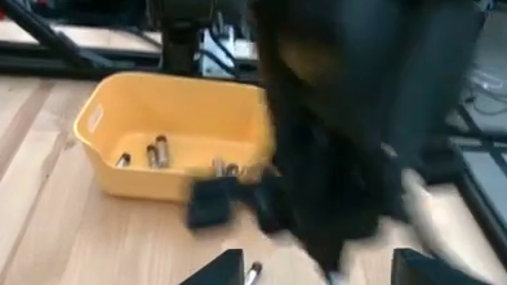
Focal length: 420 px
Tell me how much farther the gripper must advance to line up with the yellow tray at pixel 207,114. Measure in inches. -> 17.0 in
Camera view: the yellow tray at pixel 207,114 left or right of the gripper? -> left
